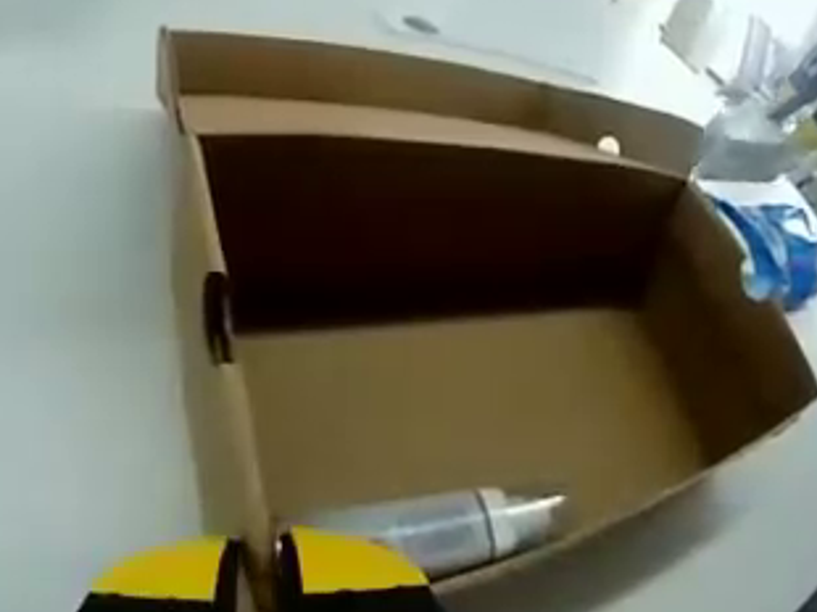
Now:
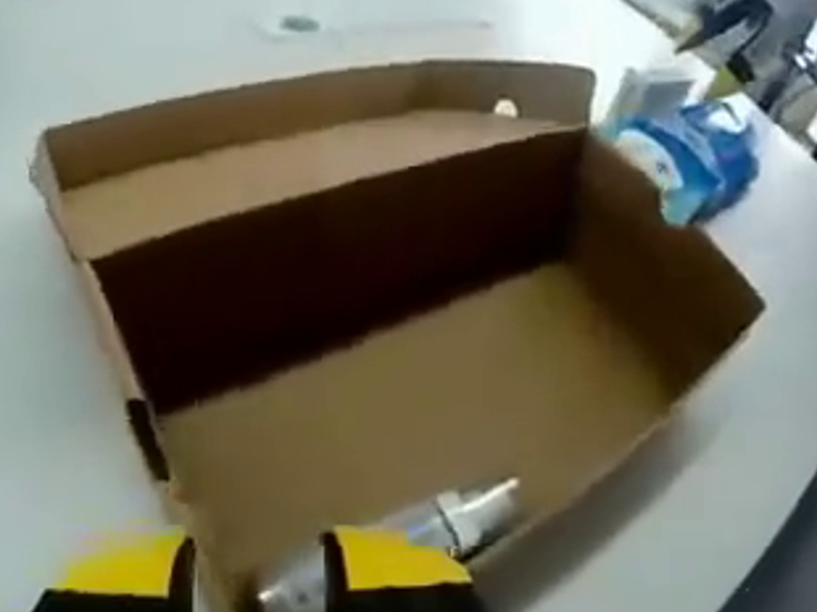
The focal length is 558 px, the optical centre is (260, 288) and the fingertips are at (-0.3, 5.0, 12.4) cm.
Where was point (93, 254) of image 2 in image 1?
[202, 130]
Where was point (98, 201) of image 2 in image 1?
[208, 102]
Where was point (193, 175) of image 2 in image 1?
[307, 108]
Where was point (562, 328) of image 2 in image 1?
[619, 367]
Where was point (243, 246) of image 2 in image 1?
[352, 174]
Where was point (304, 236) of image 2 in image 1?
[410, 186]
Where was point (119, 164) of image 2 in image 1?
[232, 88]
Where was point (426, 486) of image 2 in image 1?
[474, 475]
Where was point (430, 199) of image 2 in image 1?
[530, 197]
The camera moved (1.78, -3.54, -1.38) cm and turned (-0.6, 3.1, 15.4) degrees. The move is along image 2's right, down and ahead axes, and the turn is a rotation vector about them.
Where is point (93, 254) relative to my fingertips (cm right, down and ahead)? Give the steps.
In image 1: (202, 130)
Lens distortion: small
With the camera's turn undone = (202, 130) rotated by (0.6, -3.1, -15.4) degrees = (130, 148)
Shift in y = 148 - 254 = -106 px
Pixels from centre = 148 - 288 = -140 px
Depth = (focal length * move down - pixels from centre * move ahead) / shift = (558 * (-3.54) - (-140) * (-1.38)) / (-106) = (-1975.32 - 193.2) / (-106) = -2168.52 / (-106) = 20.5 cm
Right of the camera ~ -6.3 cm
Down from the camera ~ -1.3 cm
Offset = (right, down, depth) - fingertips = (-6.3, -1.3, 20.5) - (-0.3, 5.0, 12.4) = (-6.0, -6.3, 8.1) cm
Between the fingers? no
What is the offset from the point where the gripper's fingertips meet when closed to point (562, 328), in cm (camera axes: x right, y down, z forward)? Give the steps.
In image 1: (619, 367)
Lens distortion: too large to triangulate
Estimated depth ~ 29.3 cm
Right of the camera ~ 17.8 cm
Down from the camera ~ 2.4 cm
Offset = (right, down, depth) - fingertips = (17.8, 2.4, 29.3) - (-0.3, 5.0, 12.4) = (18.1, -2.6, 16.9) cm
Between the fingers? no
